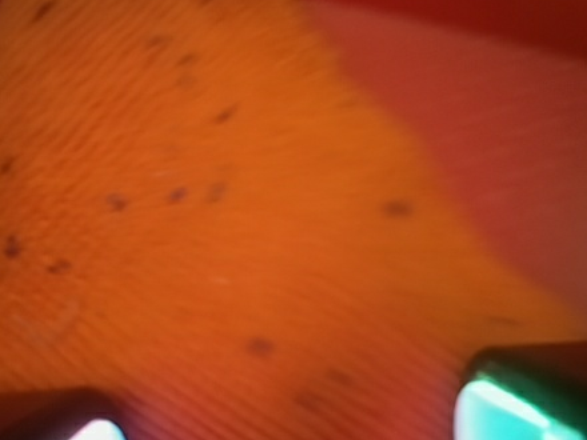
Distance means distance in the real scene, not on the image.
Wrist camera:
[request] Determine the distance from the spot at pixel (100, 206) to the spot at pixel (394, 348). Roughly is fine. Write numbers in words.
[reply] seventy-one millimetres
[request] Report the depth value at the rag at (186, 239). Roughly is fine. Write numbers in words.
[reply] ninety-seven millimetres
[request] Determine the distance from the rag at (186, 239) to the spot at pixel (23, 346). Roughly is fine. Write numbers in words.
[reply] forty-two millimetres
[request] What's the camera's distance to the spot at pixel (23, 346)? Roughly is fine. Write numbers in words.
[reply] ninety-one millimetres
